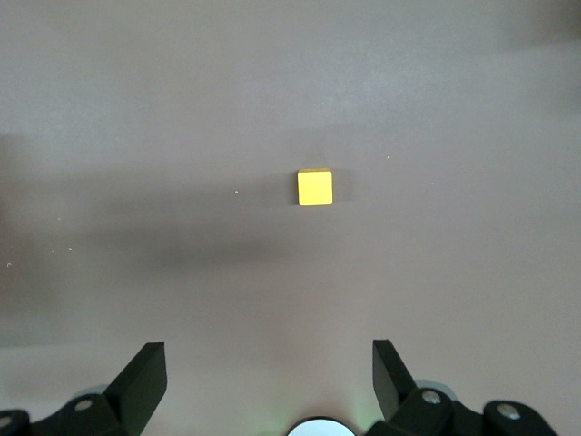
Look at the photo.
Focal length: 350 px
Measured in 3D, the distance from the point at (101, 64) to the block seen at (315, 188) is 37.9 centimetres.
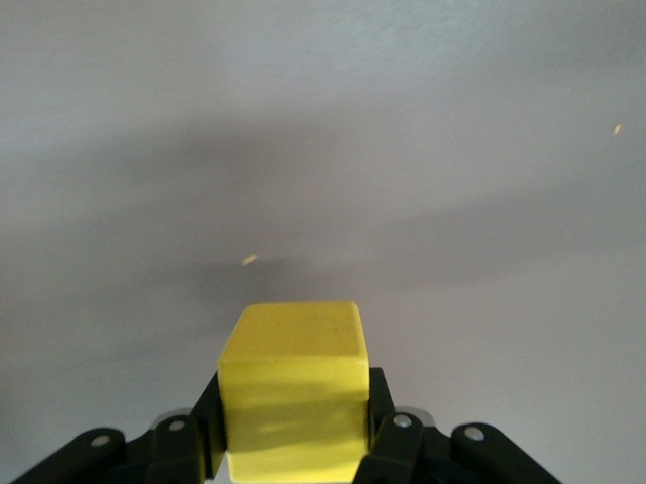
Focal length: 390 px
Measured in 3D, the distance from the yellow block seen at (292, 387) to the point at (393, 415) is 3.2 centimetres.
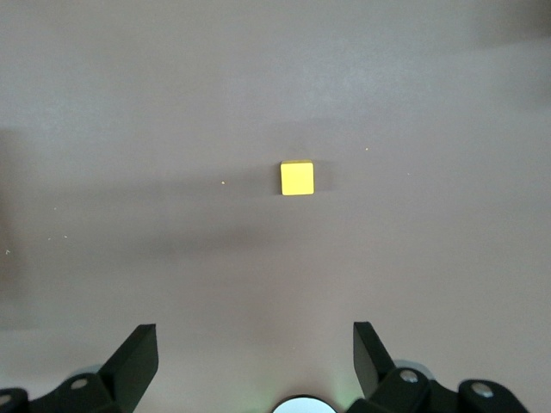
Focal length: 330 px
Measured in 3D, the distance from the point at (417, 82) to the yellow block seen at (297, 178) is 24.2 centimetres.
